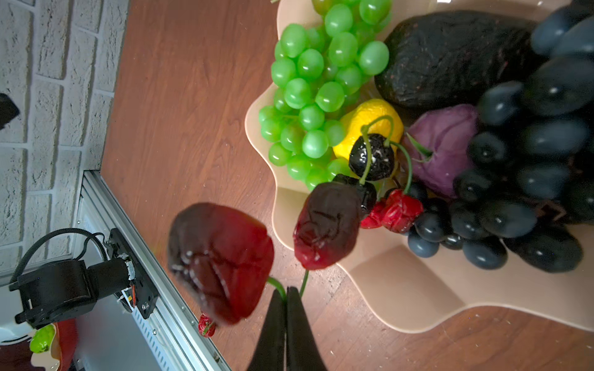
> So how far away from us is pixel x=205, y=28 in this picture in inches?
12.3 inches
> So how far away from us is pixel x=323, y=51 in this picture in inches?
5.8 inches
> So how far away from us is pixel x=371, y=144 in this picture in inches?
5.1 inches
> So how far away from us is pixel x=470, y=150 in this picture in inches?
4.1 inches
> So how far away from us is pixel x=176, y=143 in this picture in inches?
14.2 inches
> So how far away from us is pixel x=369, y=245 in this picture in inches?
6.7 inches
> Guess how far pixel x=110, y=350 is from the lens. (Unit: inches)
20.7 inches
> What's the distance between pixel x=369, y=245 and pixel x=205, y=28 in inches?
14.0 inches
